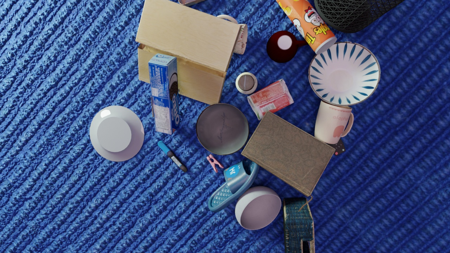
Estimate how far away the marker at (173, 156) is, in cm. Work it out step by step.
Edge pixels: (158, 141), (186, 171)
True size across the view ~ 12.4 cm
Size in the image = sqrt((186 - 158)**2 + (171 - 141)**2) = 41 px
Focal length ~ 320 px
Distance = focal length * true size / size in the image = 320 * 12.4 / 41 = 96.8 cm
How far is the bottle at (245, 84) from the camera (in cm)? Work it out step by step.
Edge pixels: (235, 83), (257, 83)
True size across the view ~ 6.0 cm
Size in the image = 257 - 235 = 22 px
Distance = focal length * true size / size in the image = 320 * 6.0 / 22 = 87.3 cm
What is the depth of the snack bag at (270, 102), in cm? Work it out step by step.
Edge pixels: (252, 109), (288, 90)
True size across the view ~ 11.7 cm
Size in the image = sqrt((288 - 252)**2 + (109 - 90)**2) = 41 px
Distance = focal length * true size / size in the image = 320 * 11.7 / 41 = 91.3 cm
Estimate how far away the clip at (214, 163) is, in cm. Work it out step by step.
Edge pixels: (206, 156), (217, 171)
True size across the view ~ 5.6 cm
Size in the image = sqrt((217 - 206)**2 + (171 - 156)**2) = 19 px
Distance = focal length * true size / size in the image = 320 * 5.6 / 19 = 94.3 cm
